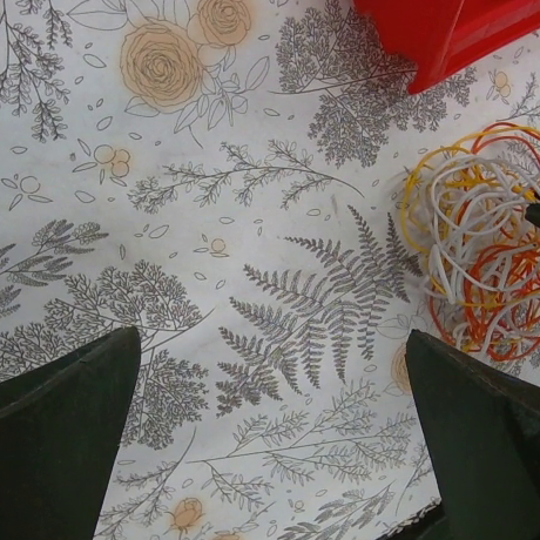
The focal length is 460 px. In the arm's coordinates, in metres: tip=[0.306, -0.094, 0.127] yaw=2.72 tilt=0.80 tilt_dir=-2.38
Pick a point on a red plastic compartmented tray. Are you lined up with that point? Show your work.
Red plastic compartmented tray: at (444, 35)
Spot straight below the gripper: (202, 289)
Gap right in the image ≈ 0.103 m
Gap up in the image ≈ 0.123 m
Image right, in the arm's axes = (cos(yaw), sin(yaw)) = (cos(2.72), sin(2.72)) = (-0.912, 0.409)
Image up, in the arm's axes = (-sin(yaw), cos(yaw)) = (-0.409, -0.912)
Move = gap right × image right + gap up × image up = 0.103 × (-0.912, 0.409) + 0.123 × (-0.409, -0.912) = (-0.144, -0.070) m
Target = tip + move = (0.306, -0.094) + (-0.144, -0.070) = (0.162, -0.164) m
Distance to move = √((-0.144)² + (-0.070)²) = 0.160 m
Lined up (within 0.02 m)? 0.160 ≥ 0.02, so no
